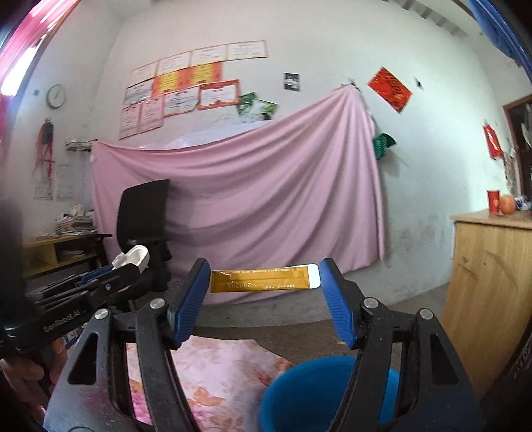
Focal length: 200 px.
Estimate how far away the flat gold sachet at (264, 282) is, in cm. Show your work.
Real size ≈ 1.3 cm
Edges: (263, 268), (265, 291)
Apparent size = √((265 − 263)² + (291 − 268)²) = 23 px
Depth = focal length × real size / apparent size = 200 × 1.3 / 23 = 11.3 cm
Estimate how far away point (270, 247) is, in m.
1.117
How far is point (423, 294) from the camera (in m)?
1.119
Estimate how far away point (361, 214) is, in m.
1.074
